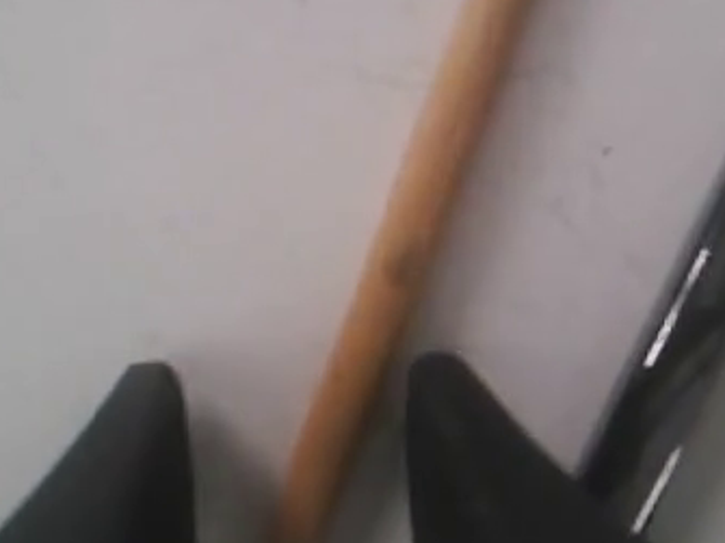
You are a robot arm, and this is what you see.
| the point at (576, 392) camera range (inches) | 5.2 |
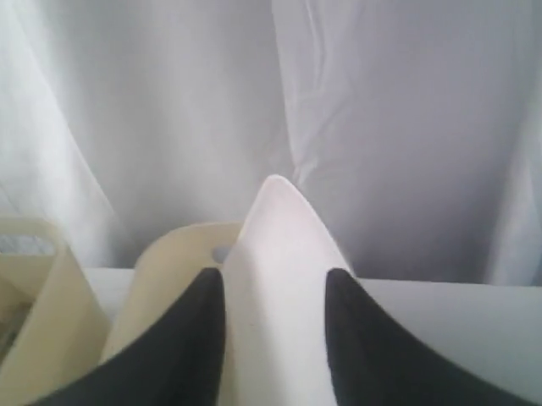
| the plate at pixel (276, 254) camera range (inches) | 12.3 |
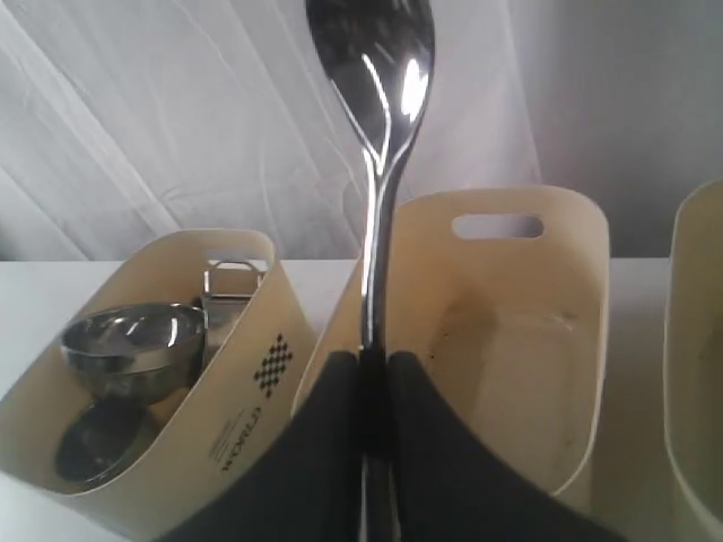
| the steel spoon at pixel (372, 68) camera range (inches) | 4.9 |
